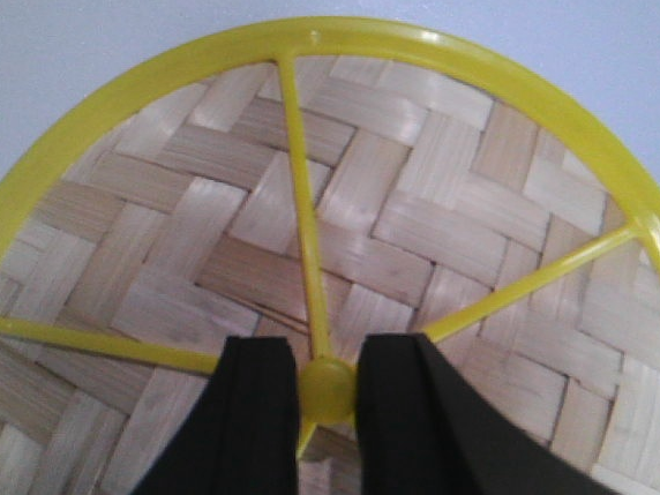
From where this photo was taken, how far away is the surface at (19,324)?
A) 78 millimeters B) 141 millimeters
B) 141 millimeters
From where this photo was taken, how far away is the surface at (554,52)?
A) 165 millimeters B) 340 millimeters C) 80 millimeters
B) 340 millimeters
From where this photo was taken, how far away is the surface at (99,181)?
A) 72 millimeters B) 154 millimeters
B) 154 millimeters
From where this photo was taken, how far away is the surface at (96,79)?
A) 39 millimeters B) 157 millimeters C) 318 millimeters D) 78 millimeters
C) 318 millimeters
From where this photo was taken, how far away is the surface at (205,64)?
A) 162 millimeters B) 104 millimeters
A) 162 millimeters
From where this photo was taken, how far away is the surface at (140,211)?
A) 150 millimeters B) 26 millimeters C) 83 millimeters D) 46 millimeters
A) 150 millimeters
